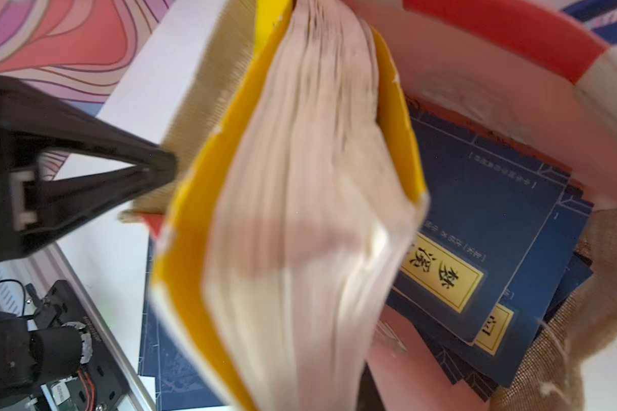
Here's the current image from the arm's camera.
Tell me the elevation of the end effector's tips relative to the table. The drop is 27.8 centimeters.
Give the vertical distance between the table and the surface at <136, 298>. Its height is 0.0 centimeters.
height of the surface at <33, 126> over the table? Its height is 29.1 centimeters.
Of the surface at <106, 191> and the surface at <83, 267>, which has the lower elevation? It's the surface at <83, 267>.
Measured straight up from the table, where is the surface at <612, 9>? Its height is 2.1 centimeters.
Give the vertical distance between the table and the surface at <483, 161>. It's 12.0 centimeters up.
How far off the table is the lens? It's 37.7 centimeters up.
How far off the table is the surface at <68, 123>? Its height is 28.0 centimeters.
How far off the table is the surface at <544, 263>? Its height is 12.4 centimeters.
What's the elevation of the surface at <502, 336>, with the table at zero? It's 12.6 centimeters up.
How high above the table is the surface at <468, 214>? Its height is 12.2 centimeters.
